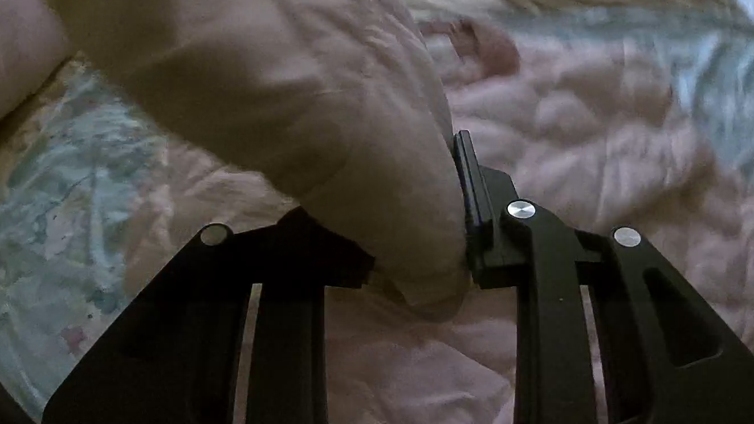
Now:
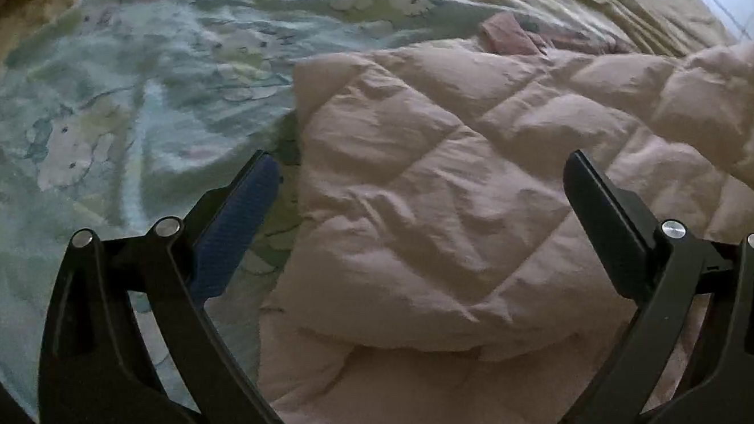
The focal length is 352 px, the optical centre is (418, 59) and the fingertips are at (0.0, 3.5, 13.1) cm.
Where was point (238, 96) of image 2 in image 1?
[152, 161]
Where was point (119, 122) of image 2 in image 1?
[85, 201]
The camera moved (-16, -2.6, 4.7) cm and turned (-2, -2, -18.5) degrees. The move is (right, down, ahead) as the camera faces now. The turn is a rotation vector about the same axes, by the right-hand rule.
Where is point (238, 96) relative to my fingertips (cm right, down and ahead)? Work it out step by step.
Same point in image 1: (152, 161)
Lens distortion: too large to triangulate
Depth ≈ 27.0 cm
Right of the camera ≈ -15.3 cm
Down from the camera ≈ 3.2 cm
From the fingertips = (right, down, depth) - fingertips = (-15.3, 3.2, 27.0) - (0.0, 3.5, 13.1) = (-15.3, -0.3, 13.9) cm
Between the fingers? no
